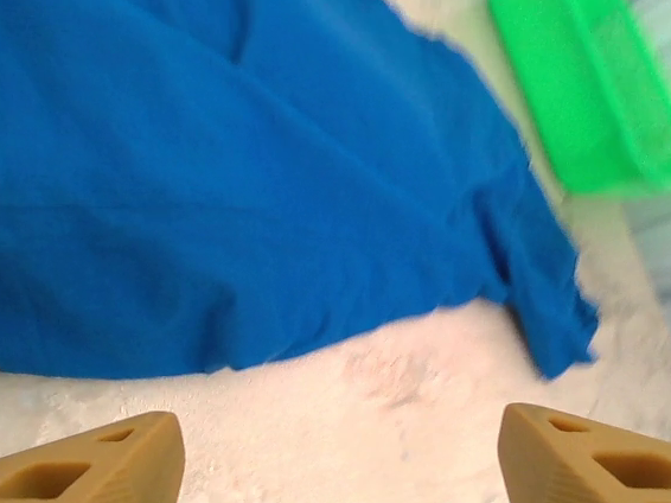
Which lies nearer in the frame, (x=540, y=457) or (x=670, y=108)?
(x=540, y=457)

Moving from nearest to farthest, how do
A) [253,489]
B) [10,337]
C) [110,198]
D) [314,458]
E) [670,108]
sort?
[10,337]
[110,198]
[253,489]
[314,458]
[670,108]

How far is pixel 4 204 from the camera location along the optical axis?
17.9 centimetres

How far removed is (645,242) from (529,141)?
307mm

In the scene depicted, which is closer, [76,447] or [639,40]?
[76,447]

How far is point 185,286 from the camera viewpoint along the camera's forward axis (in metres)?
0.22

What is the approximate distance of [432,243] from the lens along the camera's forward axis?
32.4 centimetres

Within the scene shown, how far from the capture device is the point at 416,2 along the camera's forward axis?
505 mm

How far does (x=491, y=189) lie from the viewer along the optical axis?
0.40m

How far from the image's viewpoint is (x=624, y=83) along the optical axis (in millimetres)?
680

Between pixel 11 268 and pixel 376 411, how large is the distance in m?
0.21

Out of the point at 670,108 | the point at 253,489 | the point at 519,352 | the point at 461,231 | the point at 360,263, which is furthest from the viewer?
the point at 670,108

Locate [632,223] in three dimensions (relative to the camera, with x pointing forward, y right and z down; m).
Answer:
(0.712, 0.460, -0.043)

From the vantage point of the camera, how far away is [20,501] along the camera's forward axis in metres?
0.06

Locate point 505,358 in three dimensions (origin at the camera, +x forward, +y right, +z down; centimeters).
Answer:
(37.9, 14.0, 8.8)

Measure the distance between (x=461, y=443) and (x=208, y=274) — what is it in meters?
0.22

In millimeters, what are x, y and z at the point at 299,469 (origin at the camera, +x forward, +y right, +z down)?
(242, -19, 115)

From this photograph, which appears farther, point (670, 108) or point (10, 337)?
point (670, 108)

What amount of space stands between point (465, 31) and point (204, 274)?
1.586 feet

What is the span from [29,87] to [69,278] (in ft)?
0.27

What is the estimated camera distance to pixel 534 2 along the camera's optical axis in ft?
1.80

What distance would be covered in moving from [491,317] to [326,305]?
177 mm

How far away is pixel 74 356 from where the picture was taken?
190 mm
